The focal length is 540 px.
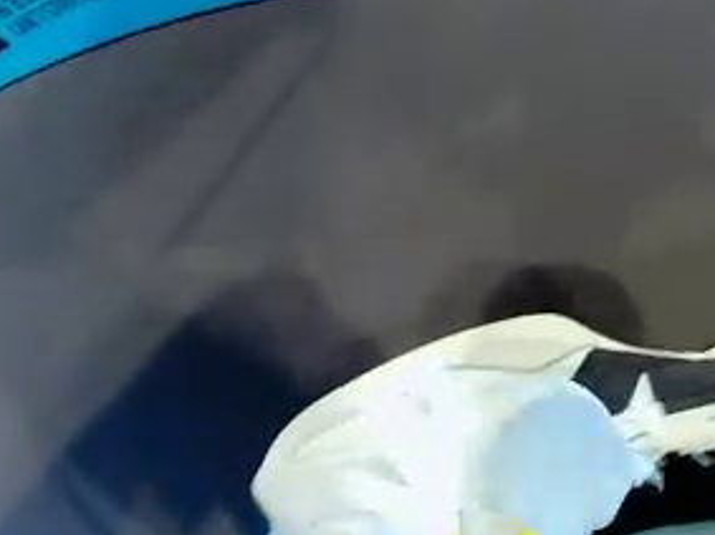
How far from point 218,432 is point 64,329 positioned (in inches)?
4.94

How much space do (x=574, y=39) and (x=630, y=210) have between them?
91 mm

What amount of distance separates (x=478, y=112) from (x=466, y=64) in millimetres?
27

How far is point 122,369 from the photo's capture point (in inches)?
10.78

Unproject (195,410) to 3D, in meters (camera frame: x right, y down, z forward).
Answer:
(-0.085, 0.069, 0.258)

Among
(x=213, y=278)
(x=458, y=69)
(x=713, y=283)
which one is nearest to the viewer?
(x=713, y=283)

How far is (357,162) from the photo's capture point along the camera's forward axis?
0.249 metres

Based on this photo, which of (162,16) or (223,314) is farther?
(162,16)

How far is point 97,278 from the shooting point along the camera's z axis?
0.938ft

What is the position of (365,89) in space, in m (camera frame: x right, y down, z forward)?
(0.000, -0.087, 0.253)

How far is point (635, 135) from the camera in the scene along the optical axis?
0.705 ft

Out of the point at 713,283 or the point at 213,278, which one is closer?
the point at 713,283

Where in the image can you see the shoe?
(453, 442)

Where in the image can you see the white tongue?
(544, 465)

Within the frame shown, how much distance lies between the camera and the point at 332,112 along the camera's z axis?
256 mm

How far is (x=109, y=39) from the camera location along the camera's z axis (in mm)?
305

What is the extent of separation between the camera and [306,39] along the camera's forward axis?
0.874ft

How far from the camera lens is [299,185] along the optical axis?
255mm

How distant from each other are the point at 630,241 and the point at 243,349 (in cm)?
18.5
